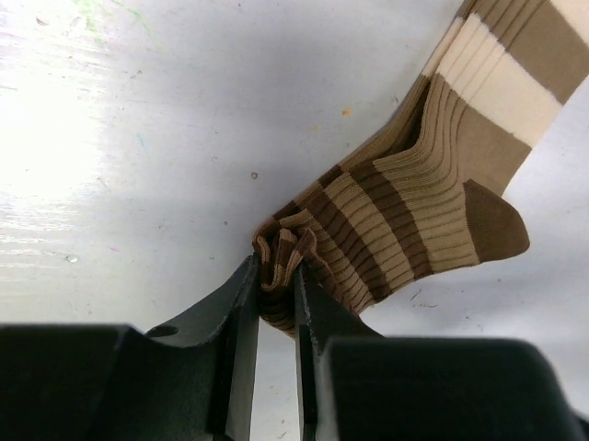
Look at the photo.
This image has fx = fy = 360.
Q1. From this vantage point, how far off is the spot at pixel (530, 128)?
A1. Approx. 17.0 centimetres.

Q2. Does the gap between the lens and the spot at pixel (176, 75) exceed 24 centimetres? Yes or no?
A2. No.

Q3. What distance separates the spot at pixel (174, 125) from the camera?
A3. Approx. 12.4 centimetres.

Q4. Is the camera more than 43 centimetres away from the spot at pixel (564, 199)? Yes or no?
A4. No.

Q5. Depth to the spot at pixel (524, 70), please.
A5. Approx. 15.4 centimetres.

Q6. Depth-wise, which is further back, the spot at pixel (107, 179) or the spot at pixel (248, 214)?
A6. The spot at pixel (248, 214).

